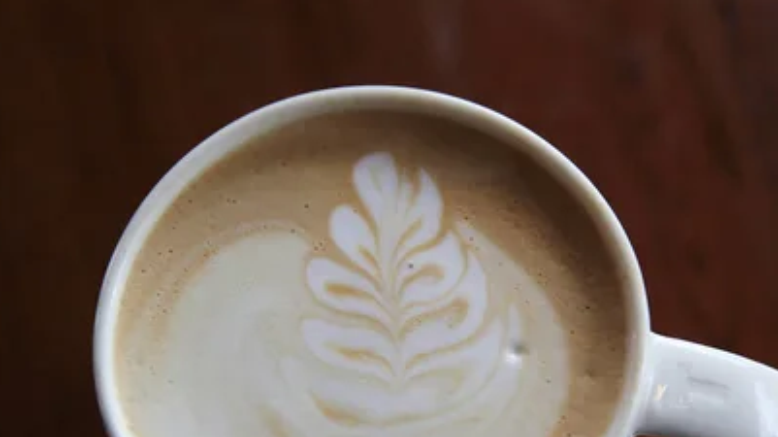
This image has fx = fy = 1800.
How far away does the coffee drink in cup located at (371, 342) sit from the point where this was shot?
~11.6 in
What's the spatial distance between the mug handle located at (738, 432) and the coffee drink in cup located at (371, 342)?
~2.4 in
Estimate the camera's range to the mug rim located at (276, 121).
~12.1 in
